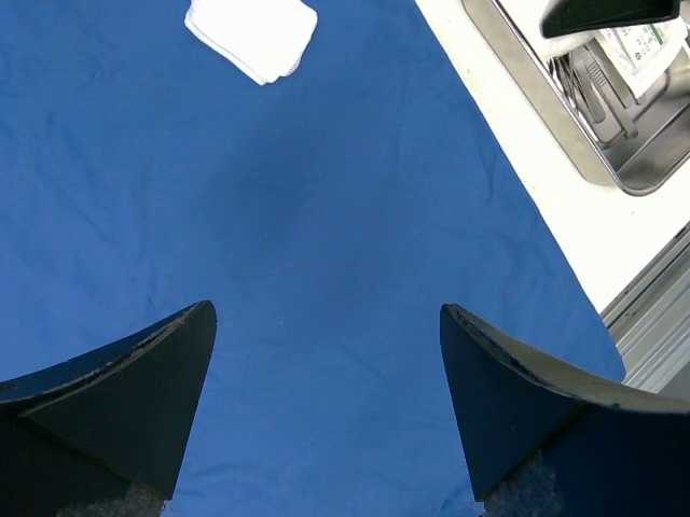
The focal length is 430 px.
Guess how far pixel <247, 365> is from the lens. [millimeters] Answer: Pixel <247, 365> sits about 355 millimeters away.
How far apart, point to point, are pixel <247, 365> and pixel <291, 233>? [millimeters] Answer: That's roughly 118 millimeters.
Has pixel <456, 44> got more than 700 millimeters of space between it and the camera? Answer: No.
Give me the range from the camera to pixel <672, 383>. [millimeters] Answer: Roughly 462 millimeters from the viewpoint.
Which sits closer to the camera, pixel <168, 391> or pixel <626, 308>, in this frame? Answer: Pixel <168, 391> is the nearer one.
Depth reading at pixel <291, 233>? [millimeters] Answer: The depth is 337 millimeters.
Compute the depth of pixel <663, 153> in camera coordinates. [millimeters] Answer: It's about 363 millimeters away.
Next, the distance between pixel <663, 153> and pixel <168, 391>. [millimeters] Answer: ~431 millimeters
